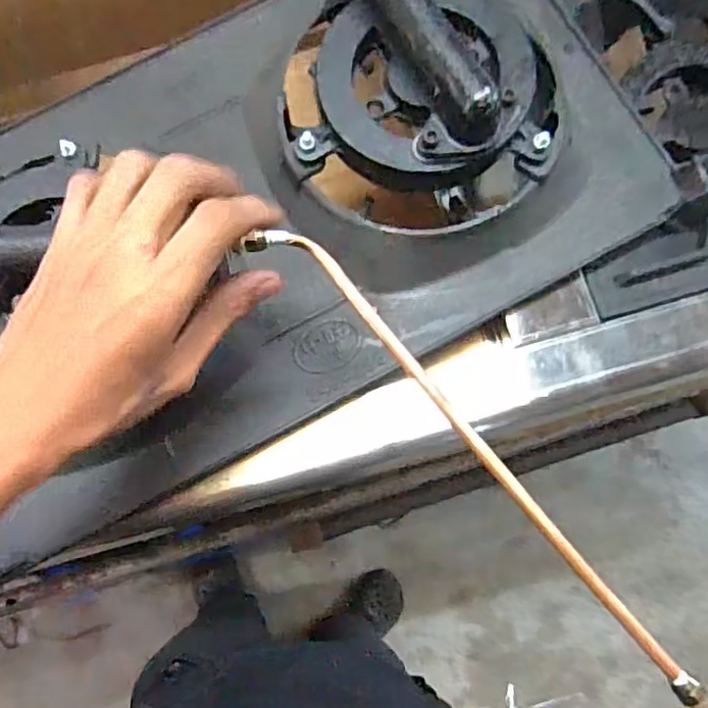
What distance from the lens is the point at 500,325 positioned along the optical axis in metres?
0.443

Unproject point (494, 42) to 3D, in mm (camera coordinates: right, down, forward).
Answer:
(84, -190, 413)

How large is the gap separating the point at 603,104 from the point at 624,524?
1.218 m

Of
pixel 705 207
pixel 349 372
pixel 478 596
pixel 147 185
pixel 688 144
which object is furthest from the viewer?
pixel 478 596

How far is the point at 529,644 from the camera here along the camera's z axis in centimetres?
132.1

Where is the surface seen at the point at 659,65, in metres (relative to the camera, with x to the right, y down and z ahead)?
(0.238, -0.222, 0.535)

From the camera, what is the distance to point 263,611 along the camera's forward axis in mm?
1316

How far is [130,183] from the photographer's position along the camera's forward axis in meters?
0.256

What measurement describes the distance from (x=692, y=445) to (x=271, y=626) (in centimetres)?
112.1

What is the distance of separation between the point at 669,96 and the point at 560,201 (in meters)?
0.178

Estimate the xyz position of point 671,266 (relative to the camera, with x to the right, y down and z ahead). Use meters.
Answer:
(0.216, -0.055, 0.445)

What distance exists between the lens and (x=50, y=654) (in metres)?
1.181

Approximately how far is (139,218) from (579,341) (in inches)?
12.09

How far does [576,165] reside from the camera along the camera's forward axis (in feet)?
1.482

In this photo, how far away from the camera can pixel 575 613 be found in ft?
4.321

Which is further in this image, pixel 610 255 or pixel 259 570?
pixel 259 570

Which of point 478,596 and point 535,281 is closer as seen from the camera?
point 535,281

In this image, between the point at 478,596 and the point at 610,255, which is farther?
the point at 478,596

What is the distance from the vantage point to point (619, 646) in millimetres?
1289

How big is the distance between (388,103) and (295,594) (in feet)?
3.906

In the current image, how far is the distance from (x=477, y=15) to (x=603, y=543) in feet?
4.296

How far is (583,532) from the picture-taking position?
4.791 ft

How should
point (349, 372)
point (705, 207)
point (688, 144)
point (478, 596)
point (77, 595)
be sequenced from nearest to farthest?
point (349, 372)
point (705, 207)
point (688, 144)
point (77, 595)
point (478, 596)
